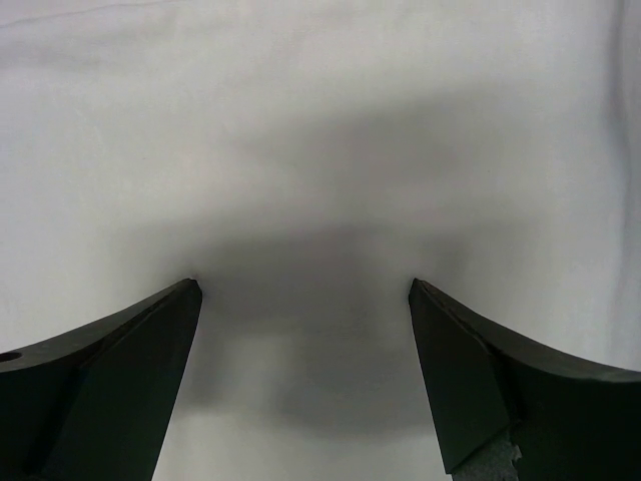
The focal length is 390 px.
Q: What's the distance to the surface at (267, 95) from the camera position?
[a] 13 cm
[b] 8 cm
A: a
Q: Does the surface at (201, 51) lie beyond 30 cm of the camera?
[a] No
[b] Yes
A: a
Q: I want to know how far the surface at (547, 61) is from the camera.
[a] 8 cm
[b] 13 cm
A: b
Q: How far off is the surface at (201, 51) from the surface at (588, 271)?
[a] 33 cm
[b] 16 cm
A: b
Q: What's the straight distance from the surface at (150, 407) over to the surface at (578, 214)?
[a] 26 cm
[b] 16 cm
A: b
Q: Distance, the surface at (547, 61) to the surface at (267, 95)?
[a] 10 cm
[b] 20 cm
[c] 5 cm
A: a
